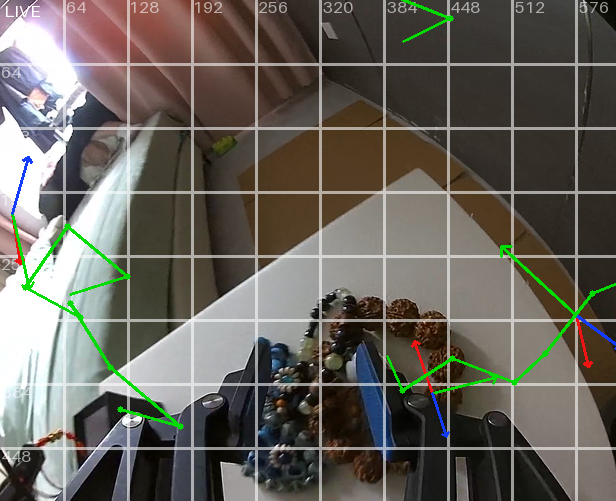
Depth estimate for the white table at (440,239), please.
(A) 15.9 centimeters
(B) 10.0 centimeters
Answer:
A
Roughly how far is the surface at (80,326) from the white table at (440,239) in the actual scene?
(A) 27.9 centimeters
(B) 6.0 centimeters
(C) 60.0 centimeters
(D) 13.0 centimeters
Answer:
C
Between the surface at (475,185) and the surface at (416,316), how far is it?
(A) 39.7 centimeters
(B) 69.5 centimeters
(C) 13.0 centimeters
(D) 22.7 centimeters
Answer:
B
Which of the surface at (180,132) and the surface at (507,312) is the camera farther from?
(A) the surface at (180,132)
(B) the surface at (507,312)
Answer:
A
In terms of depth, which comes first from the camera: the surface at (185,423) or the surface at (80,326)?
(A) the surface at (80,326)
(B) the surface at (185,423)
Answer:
B
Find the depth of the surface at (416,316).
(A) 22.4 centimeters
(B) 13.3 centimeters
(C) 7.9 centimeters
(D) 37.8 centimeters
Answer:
B
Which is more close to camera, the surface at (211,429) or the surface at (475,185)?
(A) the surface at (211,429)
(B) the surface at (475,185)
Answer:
A
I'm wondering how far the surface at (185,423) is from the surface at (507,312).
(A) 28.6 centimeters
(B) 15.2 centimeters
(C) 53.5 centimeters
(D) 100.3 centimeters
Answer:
B
